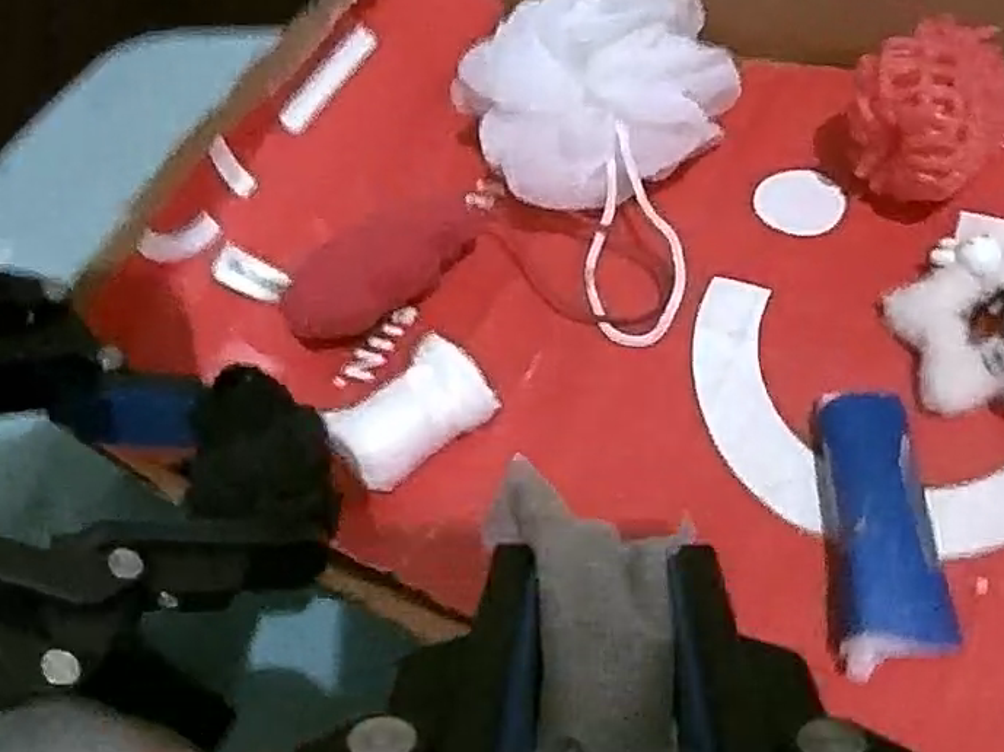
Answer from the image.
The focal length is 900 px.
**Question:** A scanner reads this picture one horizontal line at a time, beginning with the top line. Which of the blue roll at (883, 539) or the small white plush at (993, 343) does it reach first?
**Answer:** the small white plush

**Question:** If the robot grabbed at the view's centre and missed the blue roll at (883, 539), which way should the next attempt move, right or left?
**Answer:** right

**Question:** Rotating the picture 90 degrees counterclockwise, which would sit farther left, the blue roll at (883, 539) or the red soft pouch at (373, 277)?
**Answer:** the red soft pouch

